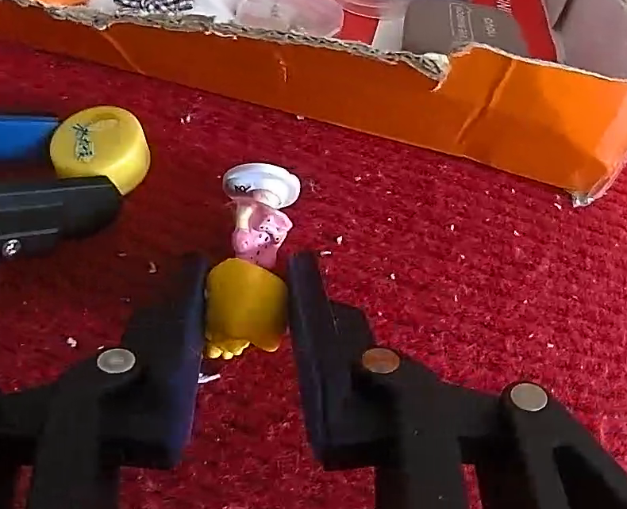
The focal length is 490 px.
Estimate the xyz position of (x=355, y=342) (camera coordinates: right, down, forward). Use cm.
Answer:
(0.8, 1.7, 9.3)

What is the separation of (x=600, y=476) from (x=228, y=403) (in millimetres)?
82

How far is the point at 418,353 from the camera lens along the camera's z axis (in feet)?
0.403

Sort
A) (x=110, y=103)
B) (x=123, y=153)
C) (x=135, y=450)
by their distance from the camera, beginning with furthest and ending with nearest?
1. (x=110, y=103)
2. (x=123, y=153)
3. (x=135, y=450)

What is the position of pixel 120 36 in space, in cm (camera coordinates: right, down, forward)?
(-5.8, -6.5, 12.8)

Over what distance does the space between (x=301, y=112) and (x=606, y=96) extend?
0.097 metres

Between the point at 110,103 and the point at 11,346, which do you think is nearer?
the point at 11,346

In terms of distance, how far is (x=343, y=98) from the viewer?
0.453 ft

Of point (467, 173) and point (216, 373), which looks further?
point (467, 173)

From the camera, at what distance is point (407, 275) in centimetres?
13.5

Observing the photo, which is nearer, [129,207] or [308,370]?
[308,370]

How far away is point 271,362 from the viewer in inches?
4.67

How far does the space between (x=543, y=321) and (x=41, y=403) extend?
125mm

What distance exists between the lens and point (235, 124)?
15.5cm

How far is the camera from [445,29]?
0.507 ft

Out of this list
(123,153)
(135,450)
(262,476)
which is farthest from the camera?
(123,153)

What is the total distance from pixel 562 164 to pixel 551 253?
0.028 m

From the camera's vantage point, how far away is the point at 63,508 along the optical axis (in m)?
0.051

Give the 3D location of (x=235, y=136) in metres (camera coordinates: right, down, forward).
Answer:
(-0.025, -0.038, 0.153)

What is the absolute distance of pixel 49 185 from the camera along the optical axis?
106 mm

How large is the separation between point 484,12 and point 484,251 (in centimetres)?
9.4

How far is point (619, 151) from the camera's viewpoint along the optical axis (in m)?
0.130

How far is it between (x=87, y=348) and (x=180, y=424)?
52 mm
